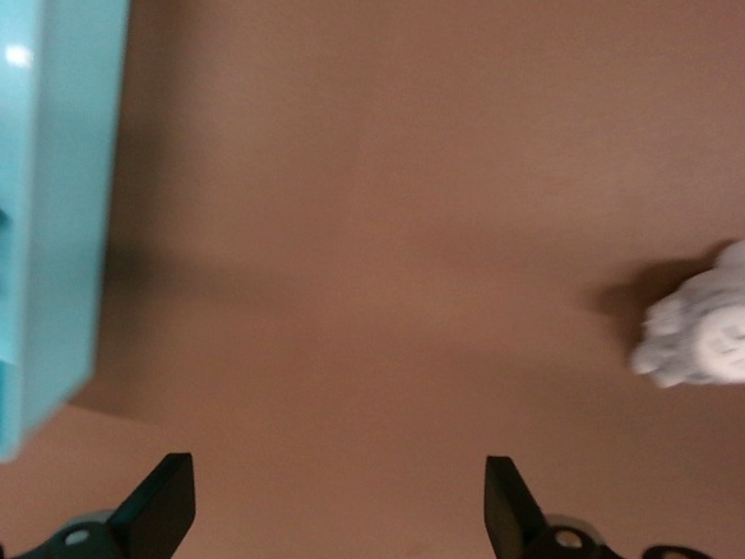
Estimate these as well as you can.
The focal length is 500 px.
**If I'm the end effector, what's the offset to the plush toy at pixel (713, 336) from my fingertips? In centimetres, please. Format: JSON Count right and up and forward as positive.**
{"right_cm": 23.1, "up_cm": 2.3, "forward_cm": 15.4}

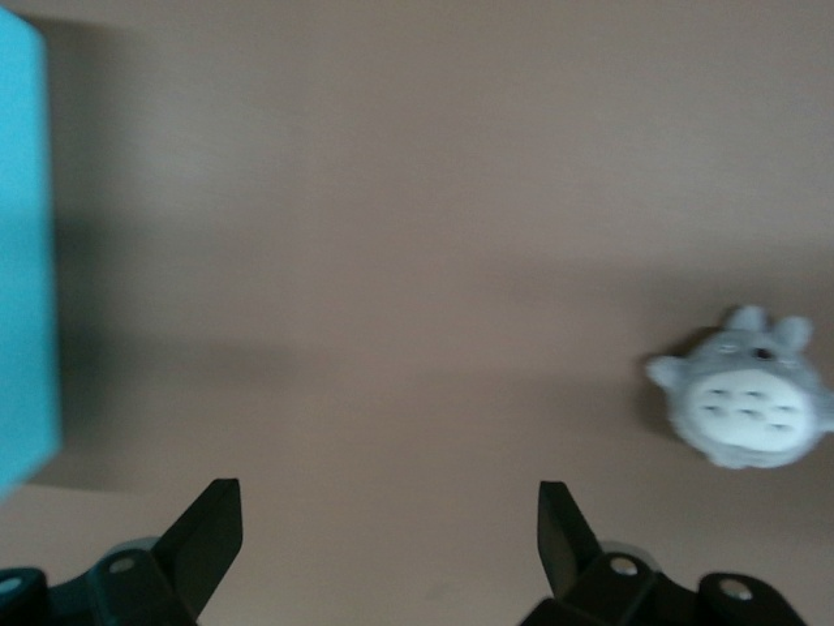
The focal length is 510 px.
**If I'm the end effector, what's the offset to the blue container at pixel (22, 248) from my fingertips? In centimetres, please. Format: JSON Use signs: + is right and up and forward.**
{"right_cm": -24.6, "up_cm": 9.3, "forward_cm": 16.6}

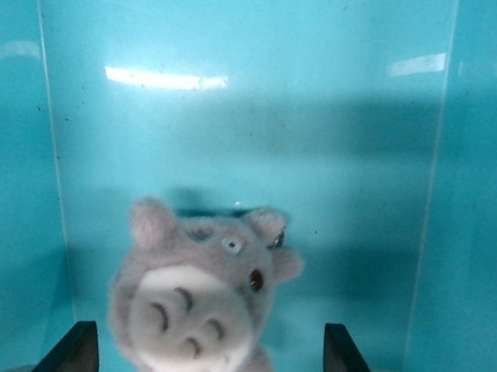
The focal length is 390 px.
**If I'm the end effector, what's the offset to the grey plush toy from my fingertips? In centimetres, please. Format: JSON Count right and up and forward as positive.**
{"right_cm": -0.6, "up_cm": 1.8, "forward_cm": 0.5}

